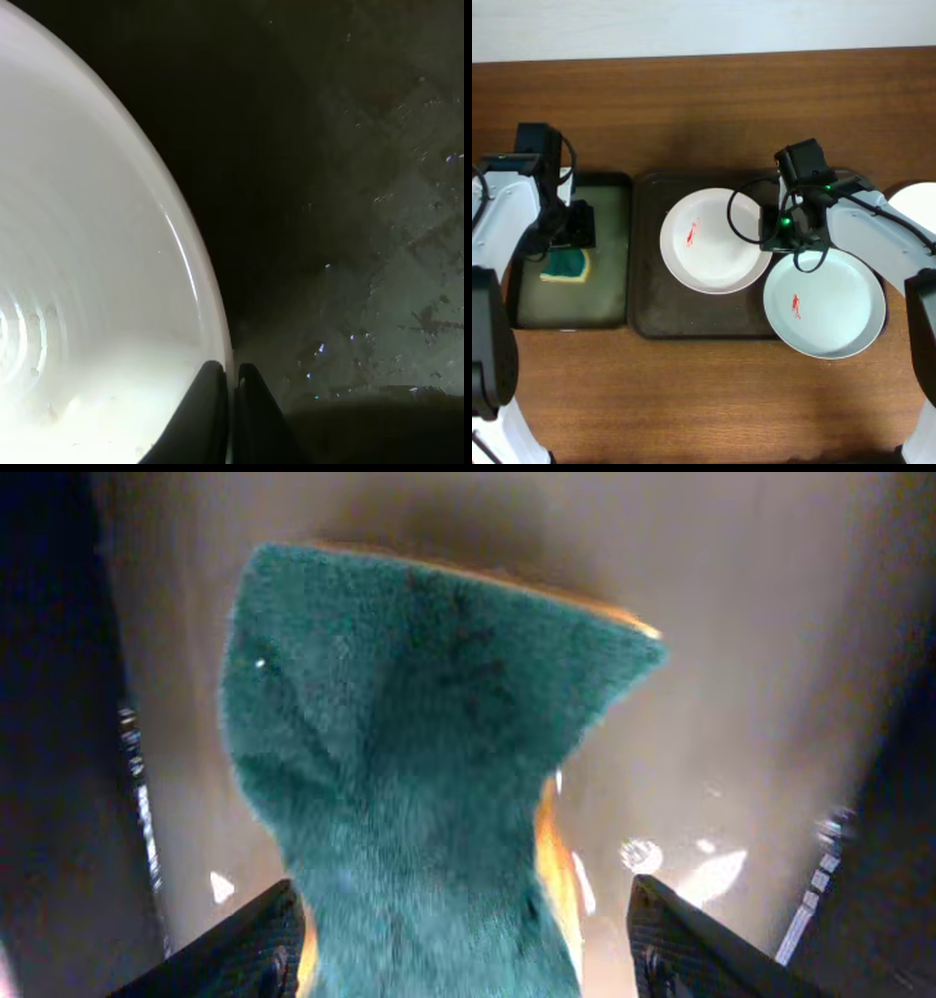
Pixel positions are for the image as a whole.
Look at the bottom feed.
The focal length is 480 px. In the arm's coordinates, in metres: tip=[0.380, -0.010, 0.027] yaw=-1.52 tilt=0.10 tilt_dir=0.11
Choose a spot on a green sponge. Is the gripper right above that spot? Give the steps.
Green sponge: at (409, 735)
Where the gripper would land: (464, 903)
Error right in the image ≈ -0.009 m
Error up in the image ≈ 0.036 m
Image right, in the arm's axes = (cos(yaw), sin(yaw)) = (cos(-1.52), sin(-1.52)) = (0.051, -0.999)
Image up, in the arm's axes = (-sin(yaw), cos(yaw)) = (0.999, 0.051)
Move = error right × image right + error up × image up = -0.009 × (0.051, -0.999) + 0.036 × (0.999, 0.051) = (0.036, 0.011) m
New position = tip + move = (0.380, -0.010) + (0.036, 0.011) = (0.416, 0.001) m
Distance to move = √(0.036² + 0.011²) = 0.038 m
Lined up (within 0.02 m)? 0.038 ≥ 0.02, so no
